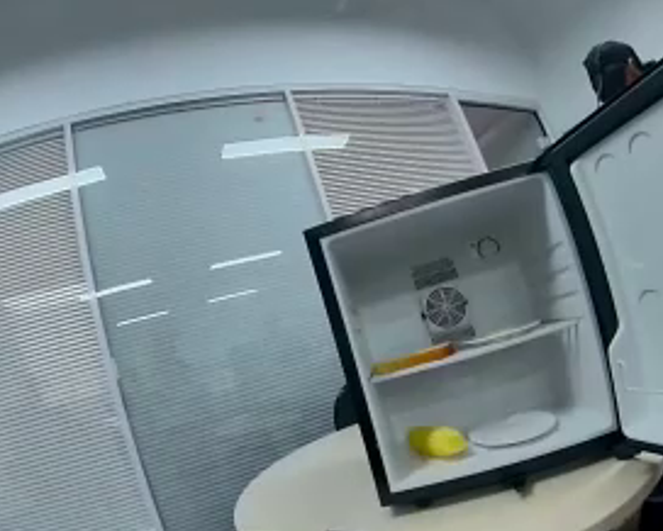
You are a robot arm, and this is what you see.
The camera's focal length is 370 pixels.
(1) Roughly how much farther back than the surface at x=344, y=242 is the surface at x=135, y=235?
Solution: I'd say 0.9 m.
(2) Which of these is closer to the viewer: the surface at x=595, y=230 or the surface at x=257, y=259?
Solution: The surface at x=595, y=230, I think.
(3) Camera-to-surface at x=252, y=20 range?
Solution: Approximately 2.1 m.
(4) Does the surface at x=301, y=108 sit beyond the 1.5 m mark from the camera?
Solution: Yes
